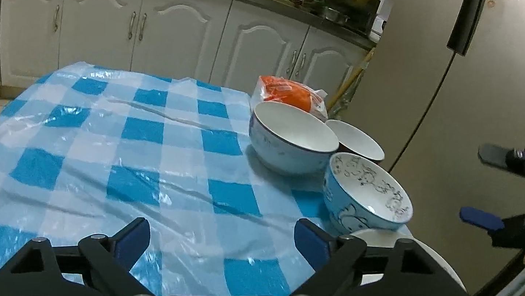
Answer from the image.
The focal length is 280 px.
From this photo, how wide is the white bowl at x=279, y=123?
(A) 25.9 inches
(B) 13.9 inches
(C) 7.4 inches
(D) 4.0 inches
D

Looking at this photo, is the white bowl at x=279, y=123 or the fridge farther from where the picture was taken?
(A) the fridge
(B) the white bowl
A

